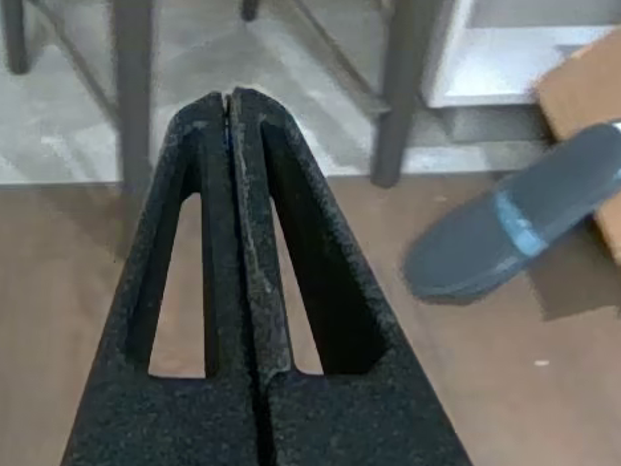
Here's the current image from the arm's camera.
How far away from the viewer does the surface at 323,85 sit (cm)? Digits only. 124.7
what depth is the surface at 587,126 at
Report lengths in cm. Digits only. 95.4
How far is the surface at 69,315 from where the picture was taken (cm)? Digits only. 91.5
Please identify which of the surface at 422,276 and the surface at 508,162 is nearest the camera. surface at 422,276
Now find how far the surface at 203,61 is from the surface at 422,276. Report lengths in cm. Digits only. 49.2
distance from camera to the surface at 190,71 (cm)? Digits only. 124.3
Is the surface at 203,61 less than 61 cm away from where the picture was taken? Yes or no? no
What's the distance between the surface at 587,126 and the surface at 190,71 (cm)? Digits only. 55.9
